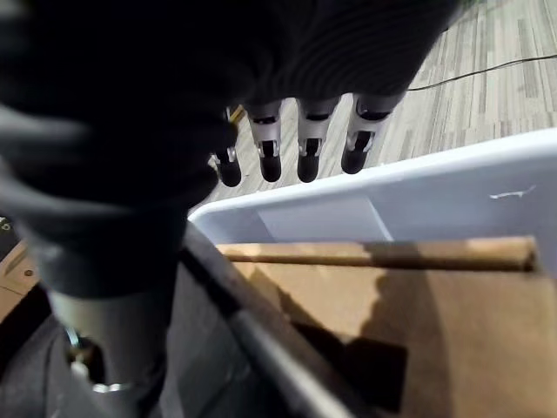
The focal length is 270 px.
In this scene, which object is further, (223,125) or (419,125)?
(419,125)

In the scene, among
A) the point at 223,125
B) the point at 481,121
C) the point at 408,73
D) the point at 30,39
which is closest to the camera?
the point at 30,39

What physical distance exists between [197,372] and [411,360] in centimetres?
7.6

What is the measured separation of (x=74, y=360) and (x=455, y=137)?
91.0 cm

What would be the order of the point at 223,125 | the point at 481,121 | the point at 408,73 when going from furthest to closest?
the point at 481,121 → the point at 408,73 → the point at 223,125

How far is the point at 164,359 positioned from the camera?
0.081 metres

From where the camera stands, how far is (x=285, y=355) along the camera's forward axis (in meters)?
0.065

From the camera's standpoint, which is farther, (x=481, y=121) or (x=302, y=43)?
(x=481, y=121)

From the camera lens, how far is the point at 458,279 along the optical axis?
61mm

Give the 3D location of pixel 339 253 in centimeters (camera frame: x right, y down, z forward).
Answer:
(3.0, 1.3, 11.2)

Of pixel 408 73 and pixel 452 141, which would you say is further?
pixel 452 141

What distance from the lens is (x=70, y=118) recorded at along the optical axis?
0.156 feet

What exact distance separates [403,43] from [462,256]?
2.23 inches

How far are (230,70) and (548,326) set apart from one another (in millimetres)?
80

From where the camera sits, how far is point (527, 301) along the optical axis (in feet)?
0.179

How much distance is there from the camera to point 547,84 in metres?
0.688

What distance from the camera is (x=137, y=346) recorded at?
0.227 ft

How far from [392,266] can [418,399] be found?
3.9 cm

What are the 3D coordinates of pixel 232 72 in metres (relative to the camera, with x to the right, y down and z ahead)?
(-0.007, -0.031, 0.057)

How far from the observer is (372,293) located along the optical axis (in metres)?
0.080

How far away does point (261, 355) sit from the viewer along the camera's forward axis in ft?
0.221

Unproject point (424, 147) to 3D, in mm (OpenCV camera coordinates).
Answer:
(446, -209, 773)

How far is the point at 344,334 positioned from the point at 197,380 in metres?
0.058
